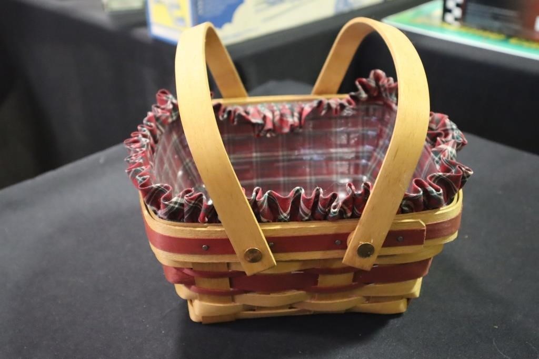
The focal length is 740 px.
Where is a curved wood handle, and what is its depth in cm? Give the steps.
Position in the image: (401, 136)
Edges: (373, 263), (379, 22)
Span in pixels = √((379 − 373)² + (263 − 22)²) = 241 px
True span ≈ 15.3 cm
Depth = focal length × true span / span in pixels = 740 × 15.3 / 241 = 47.0 cm
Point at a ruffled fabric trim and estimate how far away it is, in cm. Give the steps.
Position in the image: (299, 197)
Edges: (129, 164), (455, 156)
Span in pixels = √((455 − 129)² + (164 − 156)²) = 326 px
True span ≈ 22.3 cm
Depth = focal length × true span / span in pixels = 740 × 22.3 / 326 = 50.6 cm
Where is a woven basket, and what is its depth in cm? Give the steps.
Position in the image: (293, 233)
Edges: (139, 187), (460, 187)
Span in pixels = 460 − 139 = 321 px
True span ≈ 21.5 cm
Depth = focal length × true span / span in pixels = 740 × 21.5 / 321 = 49.6 cm
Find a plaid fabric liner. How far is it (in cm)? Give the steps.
Position in the image: (294, 156)
Edges: (127, 161), (464, 142)
Span in pixels = √((464 − 127)² + (161 − 142)²) = 338 px
True span ≈ 29.6 cm
Depth = focal length × true span / span in pixels = 740 × 29.6 / 338 = 64.8 cm
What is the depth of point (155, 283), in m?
0.593
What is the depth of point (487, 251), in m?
0.624
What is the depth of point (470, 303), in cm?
56.7
